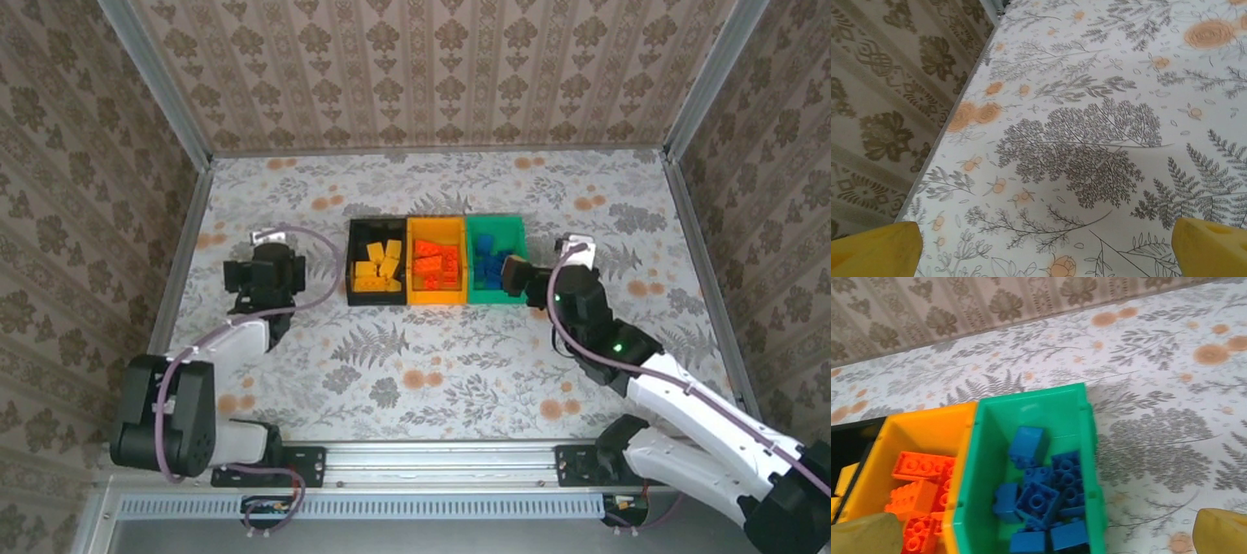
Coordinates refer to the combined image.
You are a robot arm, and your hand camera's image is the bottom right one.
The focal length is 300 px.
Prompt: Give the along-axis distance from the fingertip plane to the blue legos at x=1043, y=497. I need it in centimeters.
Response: around 14 cm

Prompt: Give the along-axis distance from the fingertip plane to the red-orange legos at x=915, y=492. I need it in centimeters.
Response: around 16 cm

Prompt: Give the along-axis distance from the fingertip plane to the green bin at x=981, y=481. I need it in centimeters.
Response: around 16 cm

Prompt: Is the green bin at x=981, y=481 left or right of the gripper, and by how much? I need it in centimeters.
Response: left: 6 cm

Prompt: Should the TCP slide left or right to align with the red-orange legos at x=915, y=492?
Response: left

